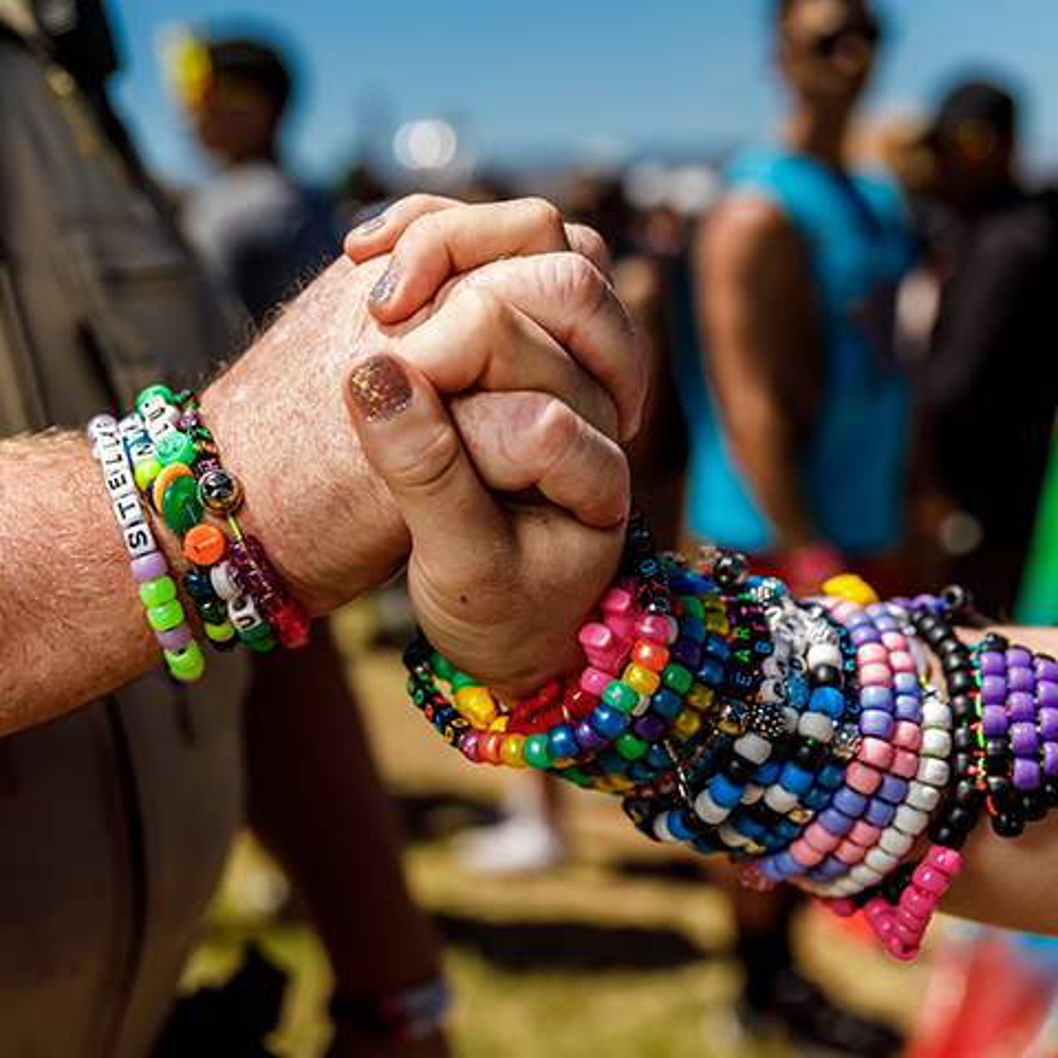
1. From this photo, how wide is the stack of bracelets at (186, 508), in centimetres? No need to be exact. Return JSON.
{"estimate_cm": 3}
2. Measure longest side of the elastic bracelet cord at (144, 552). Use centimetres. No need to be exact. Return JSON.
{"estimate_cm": 7}
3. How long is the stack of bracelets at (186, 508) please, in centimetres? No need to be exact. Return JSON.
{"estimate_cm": 7}
